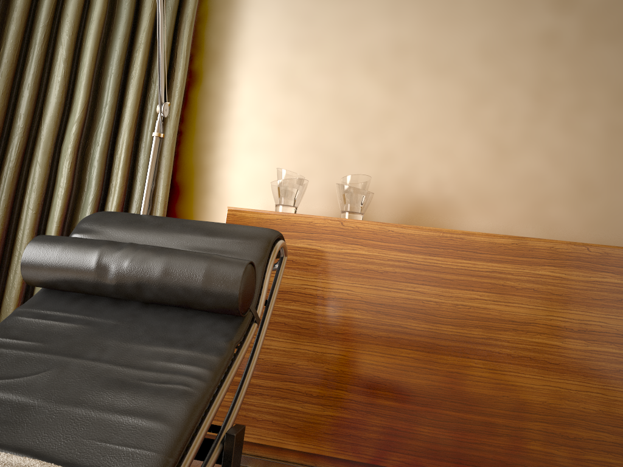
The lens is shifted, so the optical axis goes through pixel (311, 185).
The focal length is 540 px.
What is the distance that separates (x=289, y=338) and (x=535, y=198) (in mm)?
1202

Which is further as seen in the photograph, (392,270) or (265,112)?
(265,112)

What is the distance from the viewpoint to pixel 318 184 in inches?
96.4

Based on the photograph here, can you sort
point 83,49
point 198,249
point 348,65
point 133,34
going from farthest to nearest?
point 348,65, point 133,34, point 83,49, point 198,249

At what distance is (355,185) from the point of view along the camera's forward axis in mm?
2085

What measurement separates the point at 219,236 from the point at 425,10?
5.41 ft

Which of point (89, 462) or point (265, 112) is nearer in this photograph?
point (89, 462)

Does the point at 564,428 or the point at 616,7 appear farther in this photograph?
the point at 616,7

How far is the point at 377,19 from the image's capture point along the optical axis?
8.35ft

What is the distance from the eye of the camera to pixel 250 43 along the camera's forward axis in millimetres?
2632

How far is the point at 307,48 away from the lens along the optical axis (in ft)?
8.46

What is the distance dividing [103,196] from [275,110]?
86 cm

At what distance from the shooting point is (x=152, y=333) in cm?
121

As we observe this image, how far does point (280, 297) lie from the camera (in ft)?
6.38

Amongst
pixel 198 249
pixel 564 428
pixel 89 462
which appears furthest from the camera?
pixel 564 428

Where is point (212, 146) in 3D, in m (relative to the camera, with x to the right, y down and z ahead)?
(-0.48, -0.18, 2.57)

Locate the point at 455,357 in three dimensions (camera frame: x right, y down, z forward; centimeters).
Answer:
(49, 58, 181)

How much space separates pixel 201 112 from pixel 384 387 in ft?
4.98

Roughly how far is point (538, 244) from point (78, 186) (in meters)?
1.77

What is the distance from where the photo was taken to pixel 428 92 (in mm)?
2443

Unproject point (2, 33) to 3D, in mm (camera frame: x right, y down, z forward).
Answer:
(-1188, -582, 2063)

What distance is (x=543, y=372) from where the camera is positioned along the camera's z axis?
1759 mm

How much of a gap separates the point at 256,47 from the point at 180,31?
1.22ft
